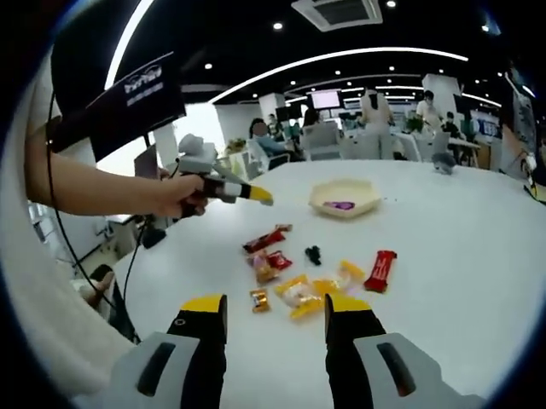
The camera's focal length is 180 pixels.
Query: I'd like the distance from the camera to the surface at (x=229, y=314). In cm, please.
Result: About 23.0 centimeters.
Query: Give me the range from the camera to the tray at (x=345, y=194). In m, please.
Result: That's 0.512 meters.
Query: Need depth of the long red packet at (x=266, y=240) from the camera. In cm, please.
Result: Around 38.2 centimeters.
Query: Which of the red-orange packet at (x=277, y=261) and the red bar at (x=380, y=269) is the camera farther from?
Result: The red-orange packet sits farther back.
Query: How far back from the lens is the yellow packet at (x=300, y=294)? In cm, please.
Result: Depth: 22.1 centimeters.
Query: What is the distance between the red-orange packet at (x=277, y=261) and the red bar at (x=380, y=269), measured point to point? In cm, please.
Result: Close to 17.5 centimeters.
